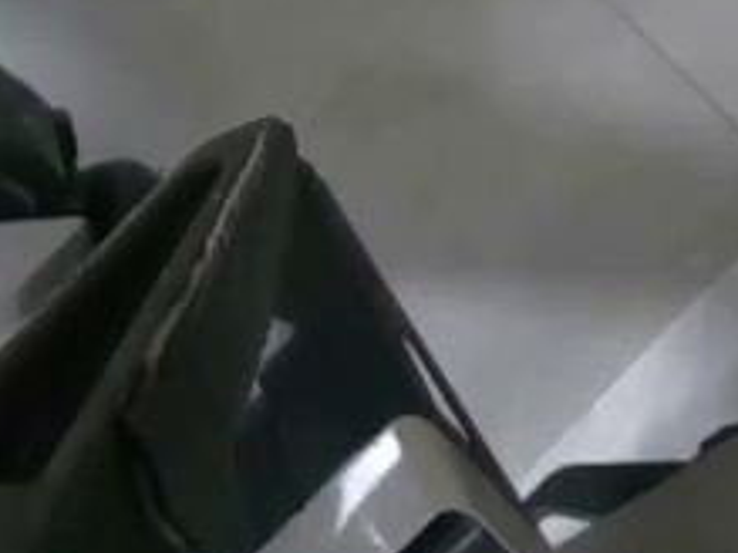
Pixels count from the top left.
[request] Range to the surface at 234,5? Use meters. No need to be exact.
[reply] 0.67
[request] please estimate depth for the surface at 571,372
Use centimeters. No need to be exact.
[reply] 94
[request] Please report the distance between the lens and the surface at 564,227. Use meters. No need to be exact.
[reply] 0.84
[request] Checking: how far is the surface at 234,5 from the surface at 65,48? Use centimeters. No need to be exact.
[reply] 9
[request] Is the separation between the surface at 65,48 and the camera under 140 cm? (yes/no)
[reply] Yes.
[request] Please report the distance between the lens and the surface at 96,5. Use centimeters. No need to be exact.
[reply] 65
